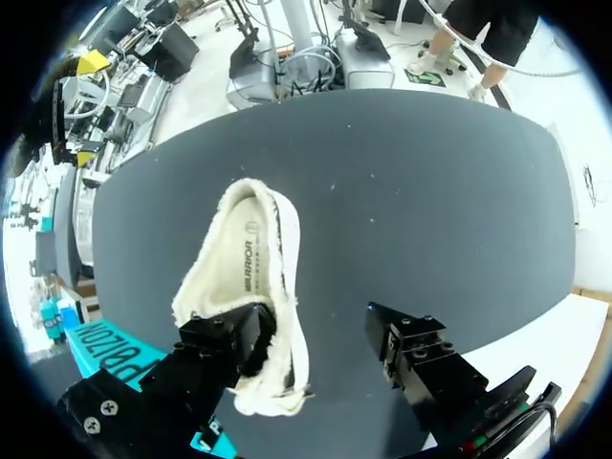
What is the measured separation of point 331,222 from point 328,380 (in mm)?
192

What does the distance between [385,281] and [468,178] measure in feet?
0.532

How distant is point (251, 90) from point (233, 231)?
2.935ft

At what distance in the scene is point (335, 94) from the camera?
8.28 inches

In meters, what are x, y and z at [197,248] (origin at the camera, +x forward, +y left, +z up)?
(0.231, 0.146, -0.017)

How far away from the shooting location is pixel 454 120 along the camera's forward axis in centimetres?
18.5

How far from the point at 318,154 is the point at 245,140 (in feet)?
0.320

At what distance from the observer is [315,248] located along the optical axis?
0.208 meters

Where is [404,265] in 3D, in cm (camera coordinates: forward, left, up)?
(19.4, -9.8, -3.1)

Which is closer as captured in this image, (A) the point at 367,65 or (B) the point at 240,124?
(B) the point at 240,124

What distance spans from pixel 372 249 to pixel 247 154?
18.1 cm

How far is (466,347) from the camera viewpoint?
175 millimetres

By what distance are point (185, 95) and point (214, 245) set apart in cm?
182.8

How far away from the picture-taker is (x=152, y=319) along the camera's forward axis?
24.8 centimetres

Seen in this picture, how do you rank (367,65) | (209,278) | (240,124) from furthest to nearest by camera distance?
(367,65) > (240,124) > (209,278)

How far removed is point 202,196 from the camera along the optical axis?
0.232 m

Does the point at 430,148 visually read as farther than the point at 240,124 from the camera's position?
No

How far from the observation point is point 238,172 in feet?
0.737

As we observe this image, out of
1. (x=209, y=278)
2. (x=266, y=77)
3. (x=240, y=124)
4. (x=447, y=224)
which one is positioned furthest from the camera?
(x=266, y=77)

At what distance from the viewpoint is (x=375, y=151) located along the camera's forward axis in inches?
7.93

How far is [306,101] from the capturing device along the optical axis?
0.706ft

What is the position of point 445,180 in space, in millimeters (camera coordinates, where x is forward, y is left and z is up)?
(188, -153, 63)

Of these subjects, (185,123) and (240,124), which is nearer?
(240,124)
